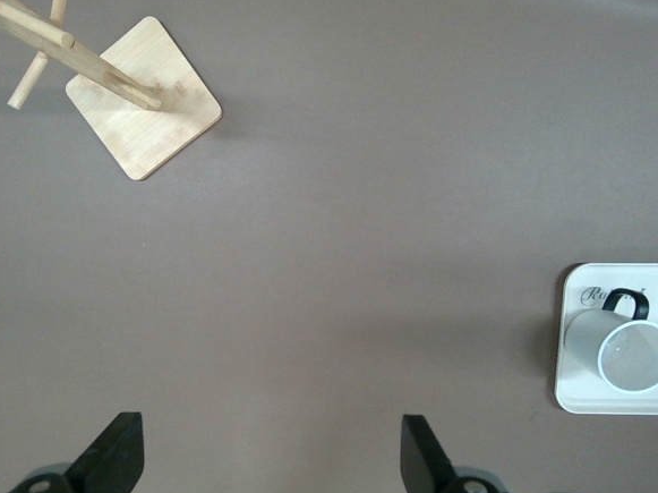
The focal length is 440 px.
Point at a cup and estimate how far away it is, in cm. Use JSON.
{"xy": [625, 354], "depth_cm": 62.0}
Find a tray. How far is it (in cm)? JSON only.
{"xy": [591, 397], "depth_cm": 63.4}
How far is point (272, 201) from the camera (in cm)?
61.8
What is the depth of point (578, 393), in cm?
63.4
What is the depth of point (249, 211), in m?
0.62
